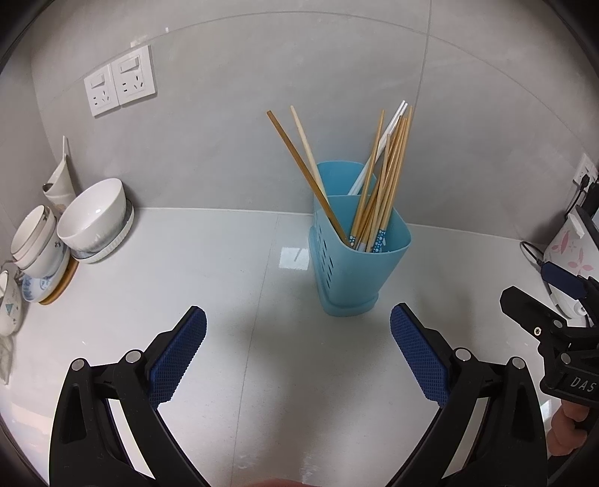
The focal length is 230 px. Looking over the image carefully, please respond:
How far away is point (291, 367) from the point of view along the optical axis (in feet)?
0.802

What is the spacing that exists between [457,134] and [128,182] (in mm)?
608

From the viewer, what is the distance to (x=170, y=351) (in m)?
0.069

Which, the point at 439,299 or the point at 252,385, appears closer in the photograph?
the point at 252,385

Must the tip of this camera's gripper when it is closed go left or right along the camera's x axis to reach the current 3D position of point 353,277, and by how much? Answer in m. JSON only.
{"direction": "right", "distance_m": 0.056}

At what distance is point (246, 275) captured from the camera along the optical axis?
1.071 ft

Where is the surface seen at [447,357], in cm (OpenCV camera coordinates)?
(5.2, 3.8, 6.0)

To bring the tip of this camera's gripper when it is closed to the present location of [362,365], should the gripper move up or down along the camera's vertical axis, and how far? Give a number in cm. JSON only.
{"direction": "down", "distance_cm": 11.0}

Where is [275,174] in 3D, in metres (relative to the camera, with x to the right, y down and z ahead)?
(-0.035, -0.115, 0.356)

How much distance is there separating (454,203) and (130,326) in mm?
583

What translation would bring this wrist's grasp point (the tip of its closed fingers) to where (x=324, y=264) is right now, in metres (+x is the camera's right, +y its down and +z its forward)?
(0.032, -0.013, 0.145)

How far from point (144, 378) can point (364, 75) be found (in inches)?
13.41

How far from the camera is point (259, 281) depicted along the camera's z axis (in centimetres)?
32.1

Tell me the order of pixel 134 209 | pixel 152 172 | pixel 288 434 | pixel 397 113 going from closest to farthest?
pixel 288 434 < pixel 397 113 < pixel 152 172 < pixel 134 209

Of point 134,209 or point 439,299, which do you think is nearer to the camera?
point 439,299

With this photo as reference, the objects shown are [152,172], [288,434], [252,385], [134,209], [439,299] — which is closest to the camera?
[288,434]

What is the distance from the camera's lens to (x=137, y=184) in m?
0.376

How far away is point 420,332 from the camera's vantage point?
76 millimetres

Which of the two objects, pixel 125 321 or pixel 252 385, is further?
pixel 125 321

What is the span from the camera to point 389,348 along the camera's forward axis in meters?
0.258

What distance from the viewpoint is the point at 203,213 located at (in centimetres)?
41.1

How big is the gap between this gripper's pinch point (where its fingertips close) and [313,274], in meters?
0.202

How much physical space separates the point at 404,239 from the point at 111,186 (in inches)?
20.08

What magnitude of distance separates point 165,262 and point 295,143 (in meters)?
0.278

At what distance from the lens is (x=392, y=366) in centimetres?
24.2

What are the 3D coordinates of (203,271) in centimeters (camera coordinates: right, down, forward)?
(-14.2, 3.9, 32.8)

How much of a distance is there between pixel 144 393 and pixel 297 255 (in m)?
0.312
